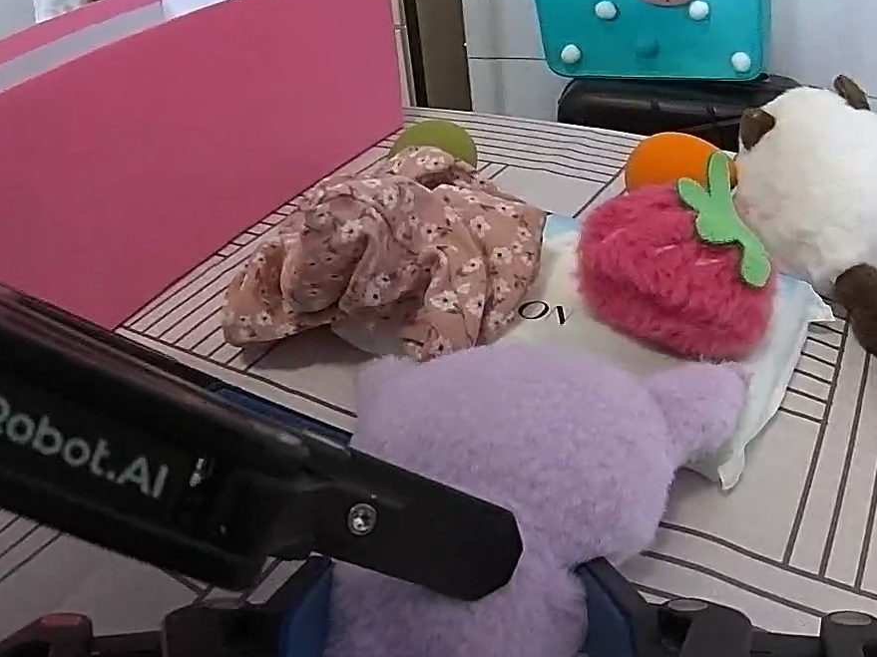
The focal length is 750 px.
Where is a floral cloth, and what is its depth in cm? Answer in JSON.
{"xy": [414, 248], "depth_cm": 20.2}
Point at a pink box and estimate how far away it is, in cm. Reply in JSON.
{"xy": [82, 159], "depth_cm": 23.3}
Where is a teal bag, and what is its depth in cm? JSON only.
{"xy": [674, 1], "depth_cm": 76.3}
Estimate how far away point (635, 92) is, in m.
0.855
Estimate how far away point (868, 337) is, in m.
0.222
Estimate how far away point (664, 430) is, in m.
0.163
